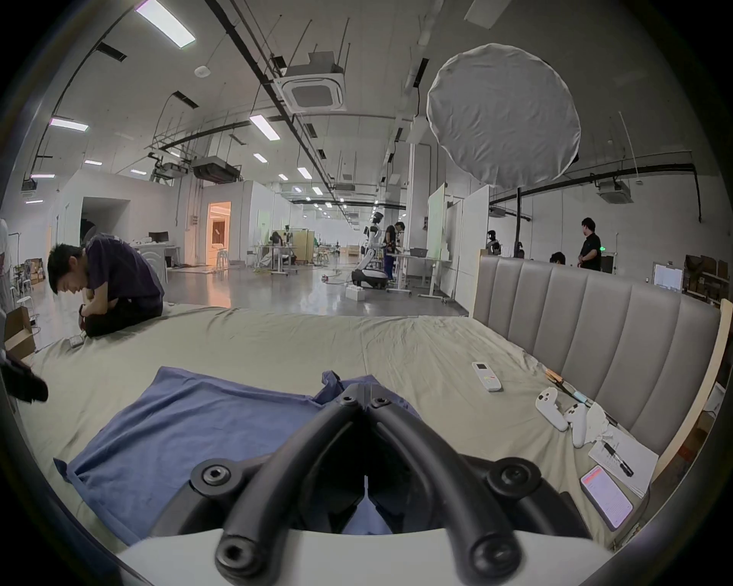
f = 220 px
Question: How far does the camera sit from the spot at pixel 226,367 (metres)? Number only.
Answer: 0.491

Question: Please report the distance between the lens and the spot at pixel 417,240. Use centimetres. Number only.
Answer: 561.5

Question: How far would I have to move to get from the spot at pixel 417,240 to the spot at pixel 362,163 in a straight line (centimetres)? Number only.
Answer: 393.8

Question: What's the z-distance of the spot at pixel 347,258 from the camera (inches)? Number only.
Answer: 270.7

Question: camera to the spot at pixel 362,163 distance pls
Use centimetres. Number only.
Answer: 702.3

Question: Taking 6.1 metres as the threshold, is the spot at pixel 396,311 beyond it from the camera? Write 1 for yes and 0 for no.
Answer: 0

